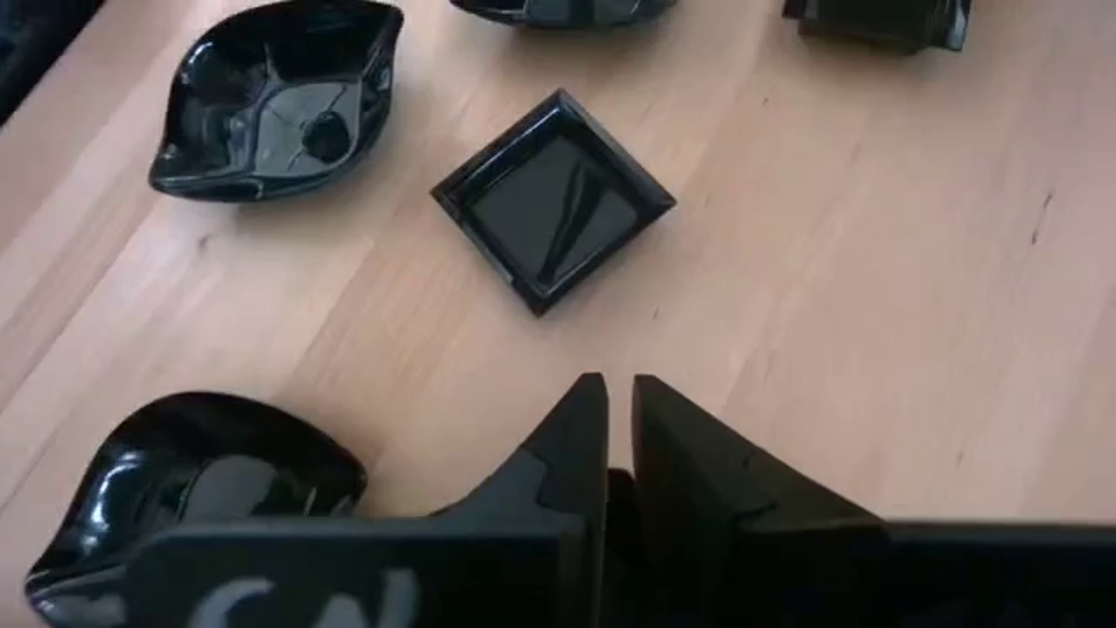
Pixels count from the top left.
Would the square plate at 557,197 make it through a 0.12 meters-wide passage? yes
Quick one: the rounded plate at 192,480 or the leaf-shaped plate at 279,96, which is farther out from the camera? the leaf-shaped plate
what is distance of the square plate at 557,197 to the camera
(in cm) ~21.0 centimeters
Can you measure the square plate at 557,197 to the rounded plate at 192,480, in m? ~0.154 meters
